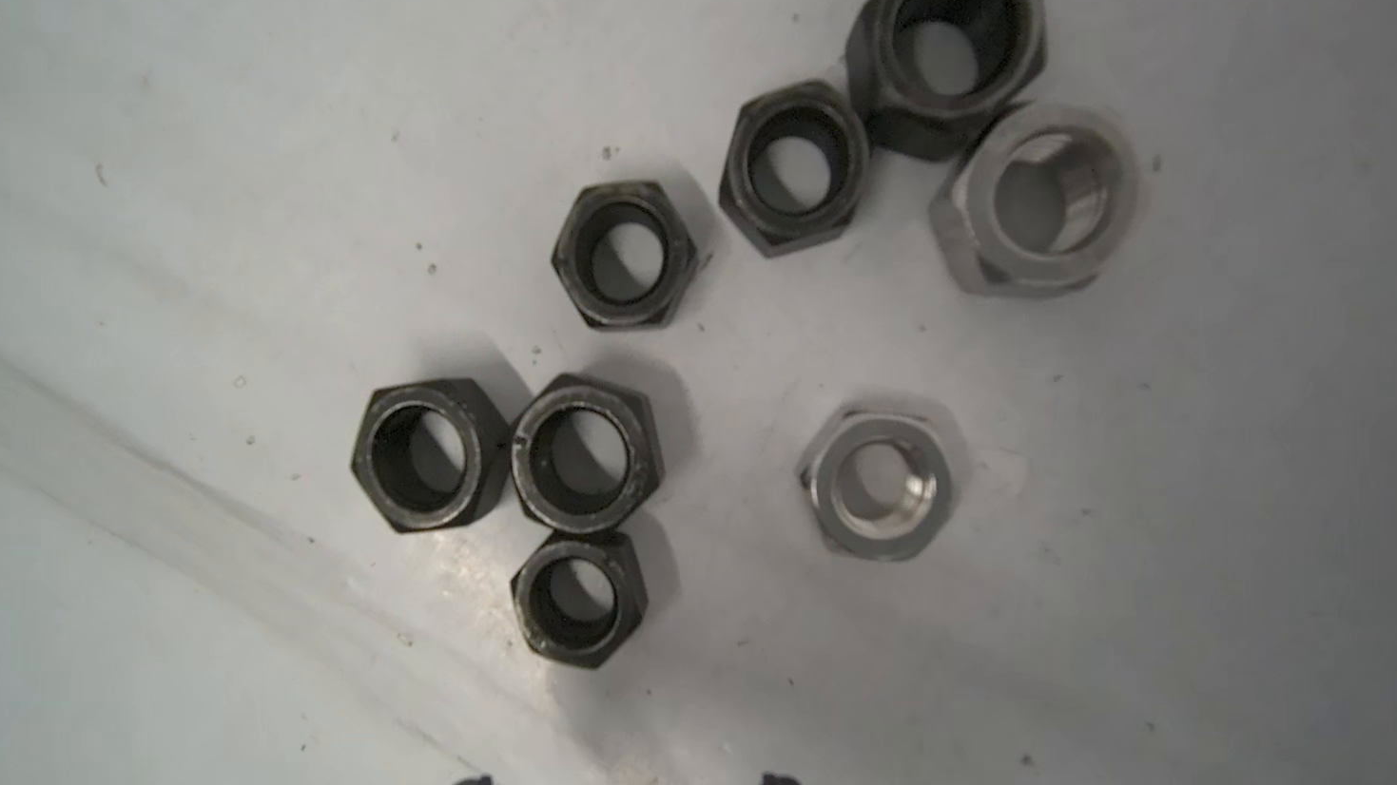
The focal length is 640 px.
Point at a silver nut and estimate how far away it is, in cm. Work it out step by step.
Pixel: (1064, 143)
Edge pixels: (968, 152), (1108, 257)
Size in pixels = sqrt((1108 - 968)^2 + (257 - 152)^2) = 175 px
True size ≈ 2.4 cm
Distance = focal length * true size / size in pixels = 640 * 2.4 / 175 = 8.8 cm
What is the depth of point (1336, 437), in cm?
9.7
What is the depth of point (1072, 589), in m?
0.104
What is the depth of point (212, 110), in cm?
11.5
